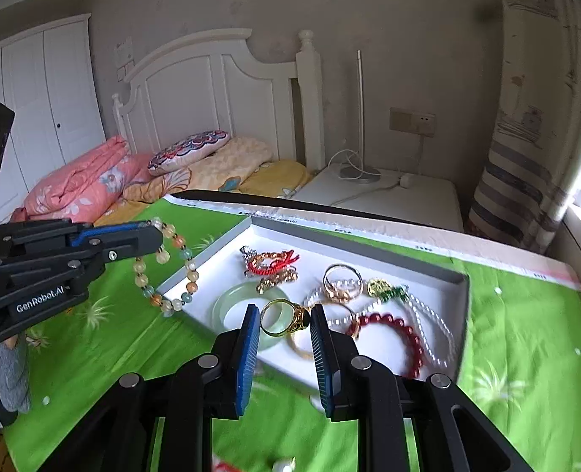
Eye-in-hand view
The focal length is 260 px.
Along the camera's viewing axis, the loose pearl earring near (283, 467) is 122 mm out.
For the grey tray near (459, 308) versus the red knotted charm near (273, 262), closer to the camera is the grey tray.
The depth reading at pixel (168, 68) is 1077 mm.
